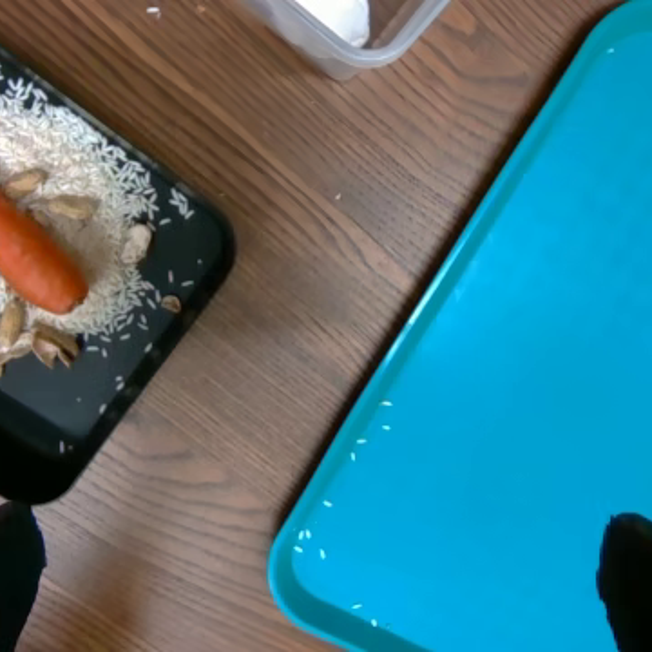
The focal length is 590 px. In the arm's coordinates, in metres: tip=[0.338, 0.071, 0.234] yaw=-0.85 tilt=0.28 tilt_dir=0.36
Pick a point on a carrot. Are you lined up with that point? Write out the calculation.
Carrot: at (20, 250)
Where the gripper would land: (279, 303)
Gap right in the image: about -0.123 m
Gap up in the image: about 0.032 m
Image right, in the arm's axes = (cos(yaw), sin(yaw)) = (cos(-0.85), sin(-0.85)) = (0.660, -0.751)
Image up, in the arm's axes = (-sin(yaw), cos(yaw)) = (0.751, 0.660)
Move = gap right * image right + gap up * image up = -0.123 * (0.660, -0.751) + 0.032 * (0.751, 0.660) = (-0.057, 0.113) m
New position = tip + move = (0.338, 0.071) + (-0.057, 0.113) = (0.281, 0.184) m
Distance to move = sqrt((-0.057)^2 + 0.113^2) = 0.127 m
Lined up (within 0.02 m)? 0.127 >= 0.02, so no
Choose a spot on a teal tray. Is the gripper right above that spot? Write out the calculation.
Teal tray: at (580, 397)
Where the gripper would land: (279, 303)
Gap right in the image: about 0.179 m
Gap up in the image: about -0.058 m
Image right, in the arm's axes = (cos(yaw), sin(yaw)) = (cos(-0.85), sin(-0.85)) = (0.660, -0.751)
Image up, in the arm's axes = (-sin(yaw), cos(yaw)) = (0.751, 0.660)
Move = gap right * image right + gap up * image up = 0.179 * (0.660, -0.751) + (-0.058) * (0.751, 0.660) = (0.075, -0.173) m
New position = tip + move = (0.338, 0.071) + (0.075, -0.173) = (0.413, -0.102) m
Distance to move = sqrt(0.075^2 + (-0.173)^2) = 0.189 m
Lined up (within 0.02 m)? 0.189 >= 0.02, so no
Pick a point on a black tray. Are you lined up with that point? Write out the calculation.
Black tray: at (17, 428)
Where the gripper would land: (279, 303)
Gap right in the image: about -0.149 m
Gap up in the image: about -0.069 m
Image right, in the arm's axes = (cos(yaw), sin(yaw)) = (cos(-0.85), sin(-0.85)) = (0.660, -0.751)
Image up, in the arm's axes = (-sin(yaw), cos(yaw)) = (0.751, 0.660)
Move = gap right * image right + gap up * image up = -0.149 * (0.660, -0.751) + (-0.069) * (0.751, 0.660) = (-0.150, 0.066) m
New position = tip + move = (0.338, 0.071) + (-0.150, 0.066) = (0.188, 0.137) m
Distance to move = sqrt((-0.150)^2 + 0.066^2) = 0.164 m
Lined up (within 0.02 m)? 0.164 >= 0.02, so no
